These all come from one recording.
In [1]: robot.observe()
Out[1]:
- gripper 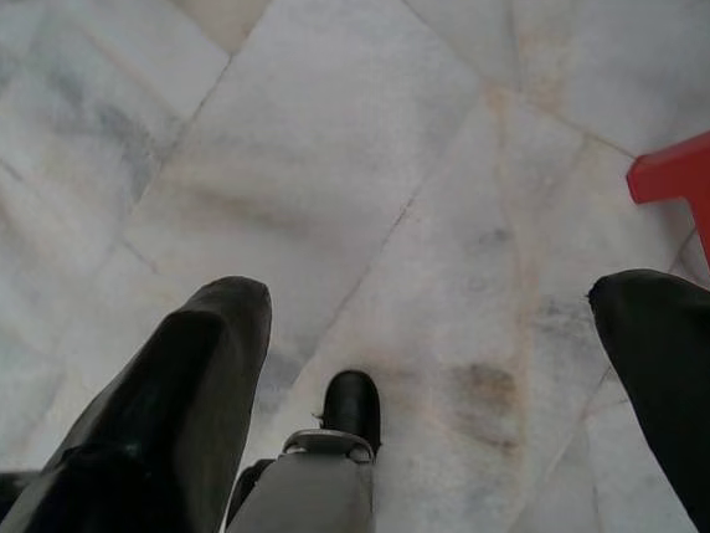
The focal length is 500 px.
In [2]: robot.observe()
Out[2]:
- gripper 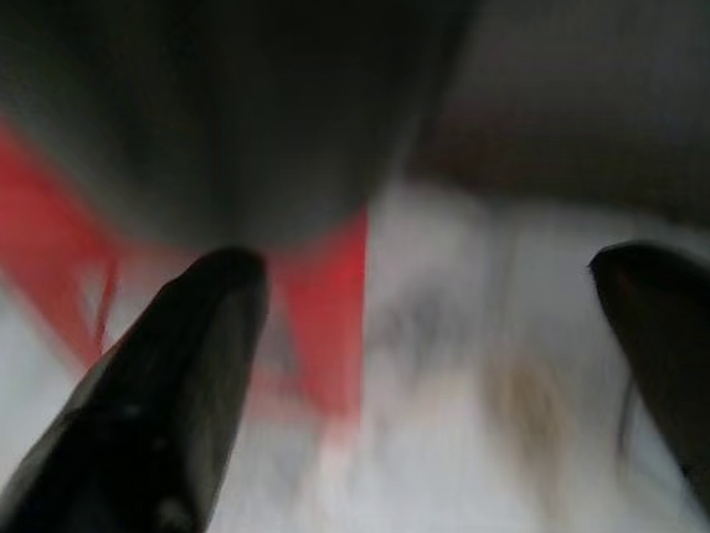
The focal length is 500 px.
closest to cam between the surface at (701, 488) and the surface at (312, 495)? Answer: surface at (701, 488)
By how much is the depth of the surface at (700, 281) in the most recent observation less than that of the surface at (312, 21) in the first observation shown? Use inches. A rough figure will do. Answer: 24
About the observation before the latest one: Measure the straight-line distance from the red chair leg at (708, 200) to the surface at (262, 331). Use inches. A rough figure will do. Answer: 22
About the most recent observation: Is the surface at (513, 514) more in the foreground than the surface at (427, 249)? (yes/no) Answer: Yes.
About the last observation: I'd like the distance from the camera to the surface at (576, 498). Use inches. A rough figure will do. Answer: 26
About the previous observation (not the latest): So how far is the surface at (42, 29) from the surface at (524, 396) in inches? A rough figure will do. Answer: 34
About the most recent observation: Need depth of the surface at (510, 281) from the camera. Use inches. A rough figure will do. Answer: 32
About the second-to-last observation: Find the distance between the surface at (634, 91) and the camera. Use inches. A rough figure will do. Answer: 25
